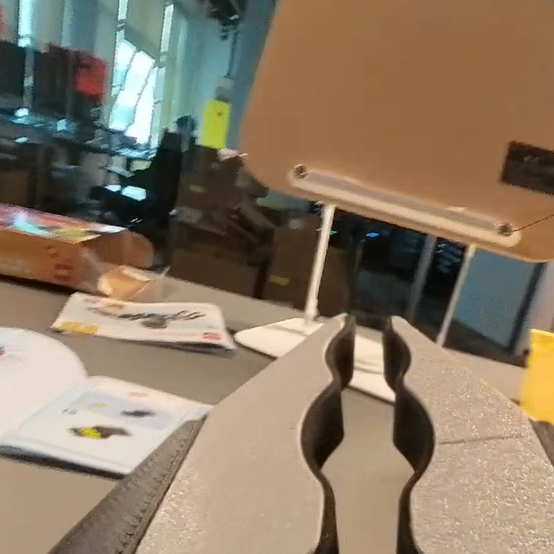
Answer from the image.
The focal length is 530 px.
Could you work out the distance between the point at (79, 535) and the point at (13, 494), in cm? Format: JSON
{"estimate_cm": 19.7}
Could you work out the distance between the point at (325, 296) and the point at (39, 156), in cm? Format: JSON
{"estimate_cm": 278.0}
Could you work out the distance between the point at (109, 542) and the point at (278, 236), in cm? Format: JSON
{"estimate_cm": 297.6}
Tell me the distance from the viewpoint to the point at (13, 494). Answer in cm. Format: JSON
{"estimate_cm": 24.2}
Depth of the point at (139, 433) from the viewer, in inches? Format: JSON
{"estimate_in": 12.1}
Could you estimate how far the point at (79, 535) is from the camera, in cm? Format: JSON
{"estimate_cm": 7.6}
